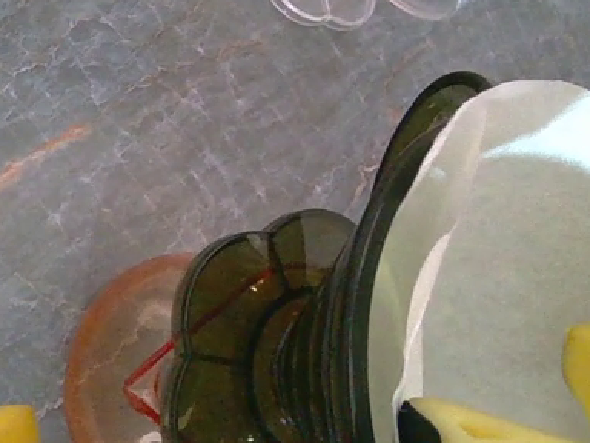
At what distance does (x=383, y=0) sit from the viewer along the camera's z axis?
38.0 cm

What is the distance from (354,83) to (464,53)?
11.1cm

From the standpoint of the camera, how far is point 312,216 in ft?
0.610

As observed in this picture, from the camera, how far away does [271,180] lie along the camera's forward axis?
298 millimetres

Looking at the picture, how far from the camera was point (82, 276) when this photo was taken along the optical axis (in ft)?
0.760

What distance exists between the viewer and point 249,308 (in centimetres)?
16.6

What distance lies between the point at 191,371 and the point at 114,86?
0.153m

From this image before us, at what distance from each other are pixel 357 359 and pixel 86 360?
0.163 meters

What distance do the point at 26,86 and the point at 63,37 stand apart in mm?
30

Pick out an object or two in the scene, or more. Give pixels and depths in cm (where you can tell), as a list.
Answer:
- dark olive dripper (263, 408): 16.2 cm
- white coffee filter (555, 223)

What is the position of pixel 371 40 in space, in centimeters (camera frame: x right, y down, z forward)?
(4.4, -10.7, 36.4)

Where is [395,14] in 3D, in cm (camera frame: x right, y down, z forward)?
(6.1, -12.8, 38.3)

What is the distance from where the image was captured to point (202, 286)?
0.524 ft

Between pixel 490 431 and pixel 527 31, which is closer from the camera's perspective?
pixel 490 431

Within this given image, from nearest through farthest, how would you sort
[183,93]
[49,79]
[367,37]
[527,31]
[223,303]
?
[223,303]
[49,79]
[183,93]
[367,37]
[527,31]

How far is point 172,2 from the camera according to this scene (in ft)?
0.937

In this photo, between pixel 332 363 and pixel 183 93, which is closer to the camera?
pixel 332 363

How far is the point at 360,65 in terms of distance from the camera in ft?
1.162
